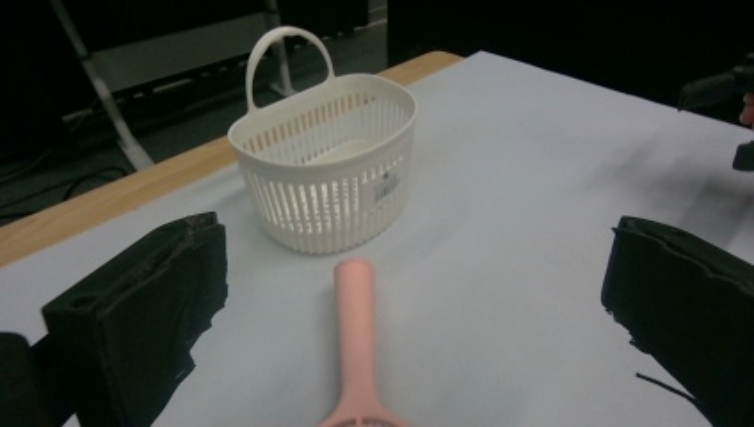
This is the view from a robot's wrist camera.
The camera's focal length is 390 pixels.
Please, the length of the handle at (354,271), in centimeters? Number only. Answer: 9.7
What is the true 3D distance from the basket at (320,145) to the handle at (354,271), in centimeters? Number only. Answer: 16.0
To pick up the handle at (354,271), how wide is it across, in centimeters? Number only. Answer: 2.1
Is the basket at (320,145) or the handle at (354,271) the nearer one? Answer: handle
